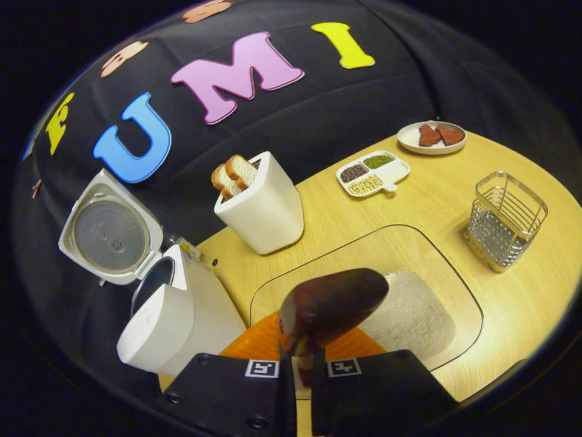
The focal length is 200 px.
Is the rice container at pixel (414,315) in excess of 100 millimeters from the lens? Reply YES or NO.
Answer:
YES
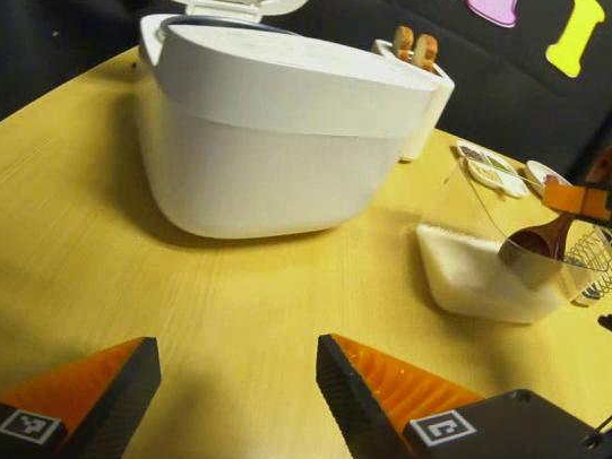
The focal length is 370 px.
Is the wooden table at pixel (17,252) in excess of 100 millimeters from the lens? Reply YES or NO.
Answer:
YES
